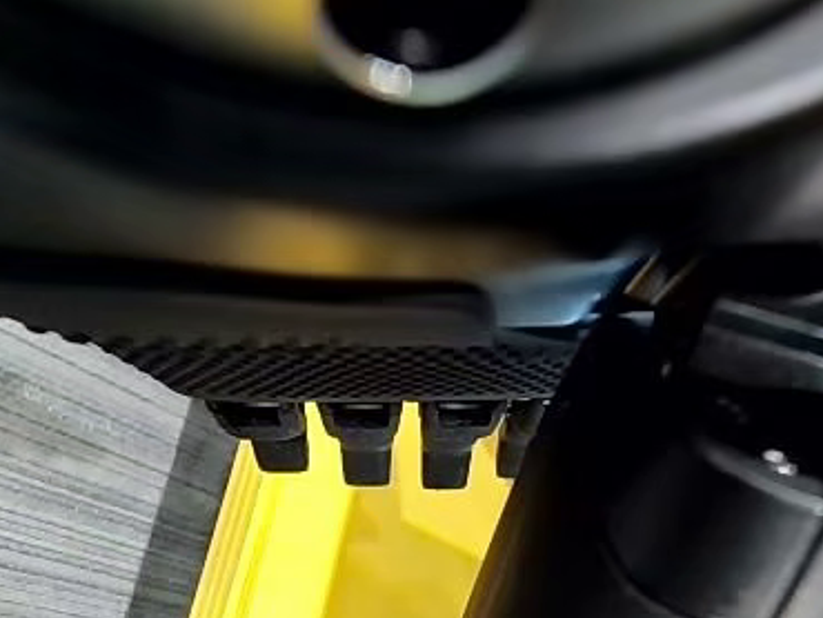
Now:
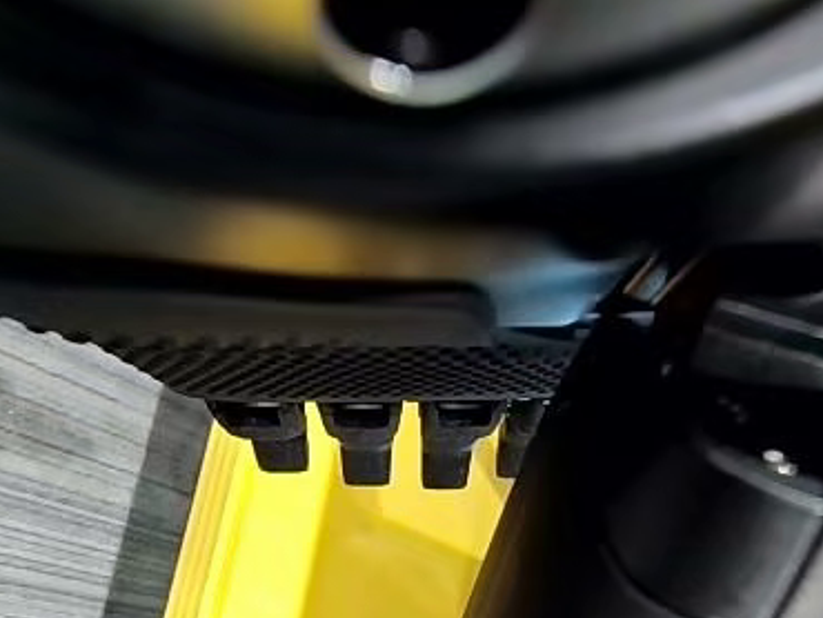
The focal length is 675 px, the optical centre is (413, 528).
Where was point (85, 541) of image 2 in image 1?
[115, 536]
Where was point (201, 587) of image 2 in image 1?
[228, 585]
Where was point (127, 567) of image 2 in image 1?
[154, 564]
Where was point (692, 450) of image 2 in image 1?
on the gripper
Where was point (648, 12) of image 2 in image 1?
on the gripper
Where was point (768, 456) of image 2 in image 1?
on the gripper
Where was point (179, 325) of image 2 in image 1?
on the gripper
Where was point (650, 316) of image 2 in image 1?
on the gripper
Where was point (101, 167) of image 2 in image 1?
on the gripper
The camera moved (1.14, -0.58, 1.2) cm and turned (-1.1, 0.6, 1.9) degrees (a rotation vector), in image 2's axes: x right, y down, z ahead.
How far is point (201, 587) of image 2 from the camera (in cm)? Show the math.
Match in image 1: (228, 585)
Lens distortion: small
Corrected for the turn = (228, 585) rotated by (1.1, -0.6, -1.9) degrees = (222, 578)
Disparity in x = 222 - 201 = 21 px
Pixels from centre = 222 - 413 = -191 px
Depth = (focal length * move right - pixels from centre * move ahead) / disparity = (675 * 1.14 - (-191) * 1.2) / 21 = (769.5 - (-229.2)) / 21 = 998.7 / 21 = 47.6 cm
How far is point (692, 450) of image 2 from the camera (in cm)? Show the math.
Match in image 1: it moves with the camera, so can't triangulate
Estimated depth: about 5.0 cm
